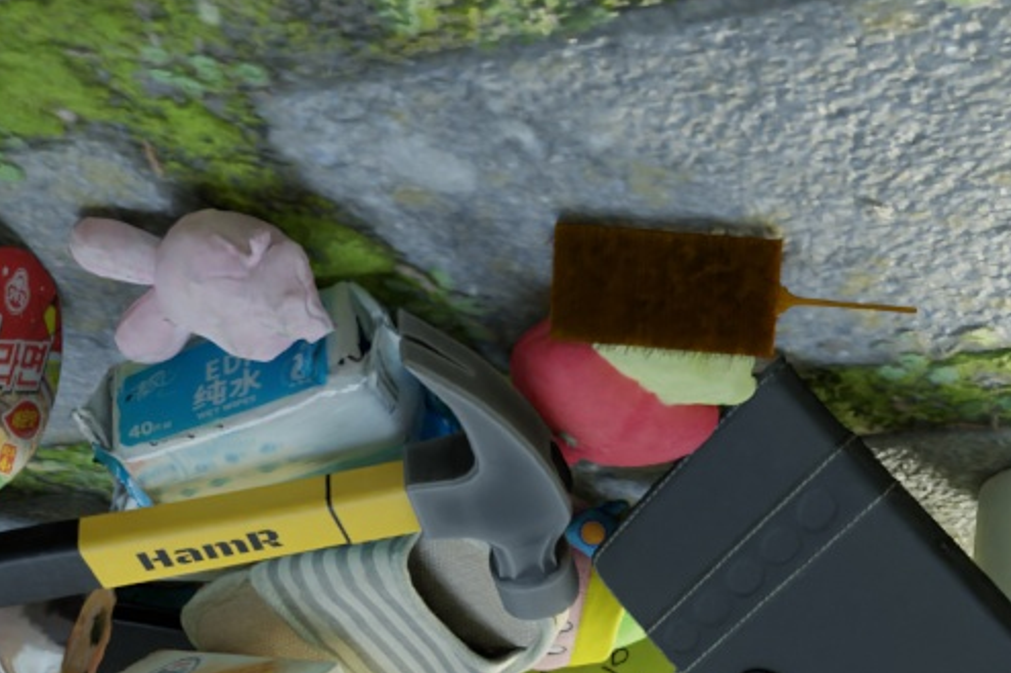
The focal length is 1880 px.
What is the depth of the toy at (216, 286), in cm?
70.4
